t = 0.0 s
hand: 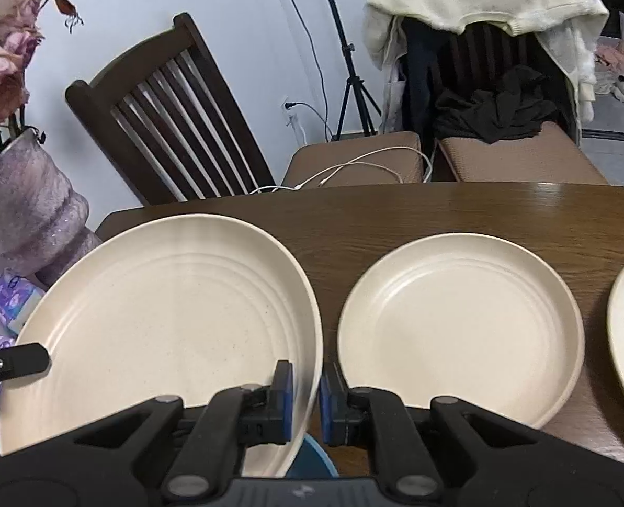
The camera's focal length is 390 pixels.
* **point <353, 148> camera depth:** 107.5 cm
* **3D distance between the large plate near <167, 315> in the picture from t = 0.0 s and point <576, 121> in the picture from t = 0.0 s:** 121.3 cm
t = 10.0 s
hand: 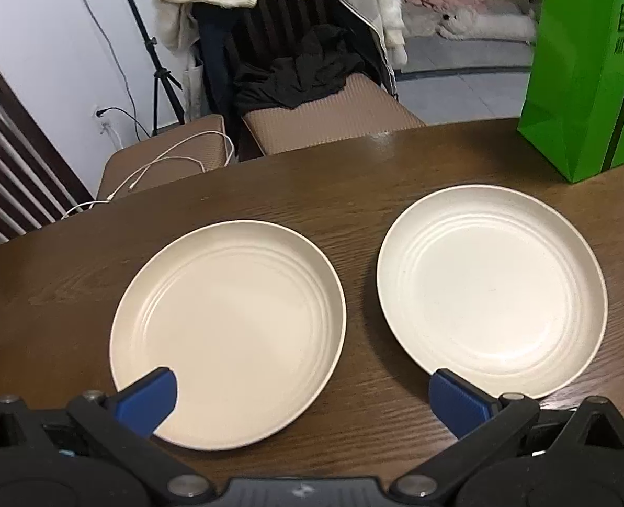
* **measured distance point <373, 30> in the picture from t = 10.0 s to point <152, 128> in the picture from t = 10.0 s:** 98.7 cm
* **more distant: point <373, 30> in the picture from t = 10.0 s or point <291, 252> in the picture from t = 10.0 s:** point <373, 30> in the picture from t = 10.0 s
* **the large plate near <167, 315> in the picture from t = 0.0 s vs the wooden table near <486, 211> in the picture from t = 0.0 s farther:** the wooden table
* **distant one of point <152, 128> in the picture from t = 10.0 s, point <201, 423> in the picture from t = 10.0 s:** point <152, 128> in the picture from t = 10.0 s
